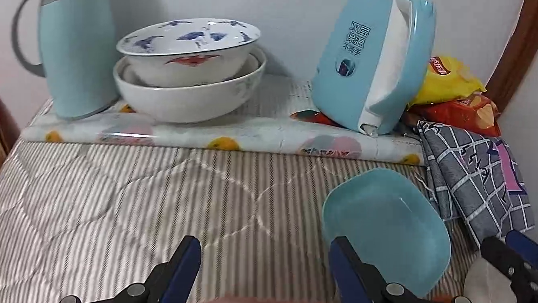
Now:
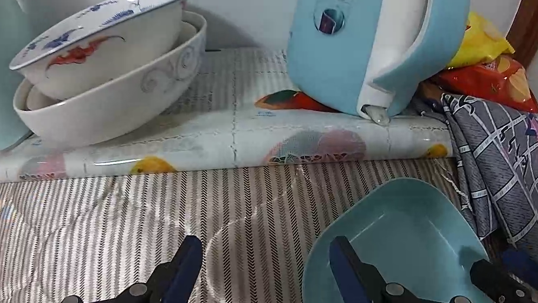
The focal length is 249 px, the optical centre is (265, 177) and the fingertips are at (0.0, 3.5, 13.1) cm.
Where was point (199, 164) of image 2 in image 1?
[256, 147]
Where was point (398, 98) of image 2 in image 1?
[386, 121]
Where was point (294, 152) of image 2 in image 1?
[316, 146]
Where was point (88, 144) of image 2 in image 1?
[173, 122]
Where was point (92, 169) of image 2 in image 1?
[177, 140]
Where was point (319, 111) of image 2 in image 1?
[332, 125]
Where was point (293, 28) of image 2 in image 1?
[320, 68]
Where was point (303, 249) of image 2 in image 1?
[319, 206]
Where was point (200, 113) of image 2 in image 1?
[252, 117]
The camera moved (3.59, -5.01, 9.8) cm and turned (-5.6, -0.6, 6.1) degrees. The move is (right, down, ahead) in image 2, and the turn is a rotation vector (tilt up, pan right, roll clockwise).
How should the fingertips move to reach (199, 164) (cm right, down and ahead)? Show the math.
Same point in image 1: (256, 147)
Lens distortion: small
Without the rotation = (256, 147) rotated by (5.6, 0.6, -6.1) degrees = (254, 123)
Parallax in x = 254 - 199 = 55 px
Pixels from centre = 254 - 265 = -11 px
Depth = (focal length * move right - pixels from centre * move ahead) / parallax = (249 * 3.59 - (-11) * 9.8) / 55 = (893.91 - (-107.8)) / 55 = 1001.71 / 55 = 18.2 cm
Right of the camera: about -5.0 cm
Down from the camera: about -0.9 cm
From the fingertips = (right, down, depth) - fingertips = (-5.0, -0.9, 18.2) - (0.0, 3.5, 13.1) = (-5.0, -4.4, 5.1) cm
If I closed now, would that point be between the fingertips? no
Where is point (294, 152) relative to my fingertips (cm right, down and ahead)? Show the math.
Same point in image 1: (316, 146)
Lens distortion: small
Without the rotation = (316, 146) rotated by (5.6, 0.6, -6.1) degrees = (315, 115)
Parallax in y = 115 - 152 = -37 px
Pixels from centre = 115 - 177 = -62 px
Depth = (focal length * move down - pixels from centre * move ahead) / parallax = (249 * (-5.01) - (-62) * 9.8) / (-37) = (-1247.49 - (-607.6)) / (-37) = -639.89 / (-37) = 17.3 cm
Right of the camera = (x - centre x) * depth / focal length = (294 - 265) * 17.3 / 249 = 2.0 cm
Down from the camera = (y - centre y) * depth / focal length = (152 - 177) * 17.3 / 249 = -1.7 cm
From the fingertips = (right, down, depth) - fingertips = (2.0, -1.7, 17.3) - (0.0, 3.5, 13.1) = (2.0, -5.2, 4.2) cm
If I closed now, would that point be between the fingertips? no
